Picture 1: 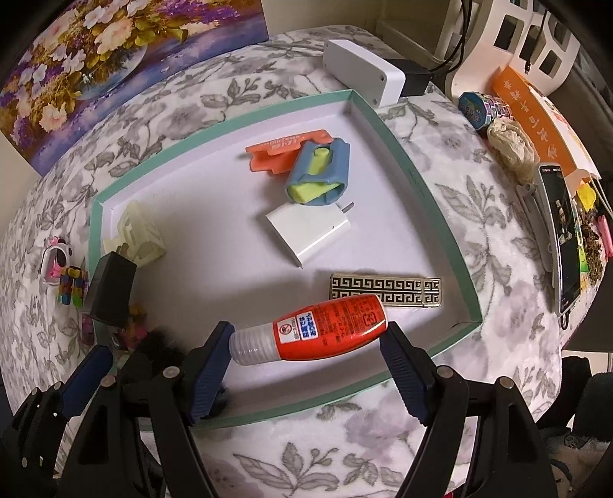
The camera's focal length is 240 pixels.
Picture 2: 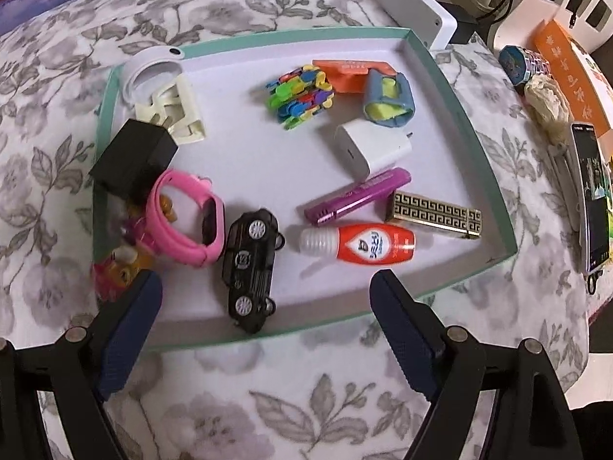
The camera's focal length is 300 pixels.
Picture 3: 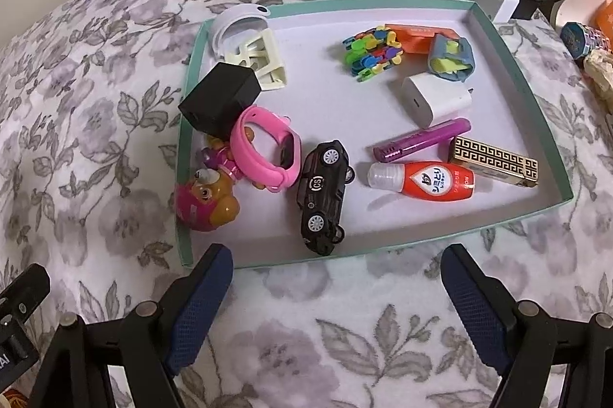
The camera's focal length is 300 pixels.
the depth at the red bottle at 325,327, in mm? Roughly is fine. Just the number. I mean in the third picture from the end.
102
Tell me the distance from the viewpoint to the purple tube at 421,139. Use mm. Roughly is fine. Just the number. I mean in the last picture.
215
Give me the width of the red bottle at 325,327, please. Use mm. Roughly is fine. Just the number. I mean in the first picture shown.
25
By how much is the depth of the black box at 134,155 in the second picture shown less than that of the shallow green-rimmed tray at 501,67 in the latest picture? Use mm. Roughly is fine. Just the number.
77
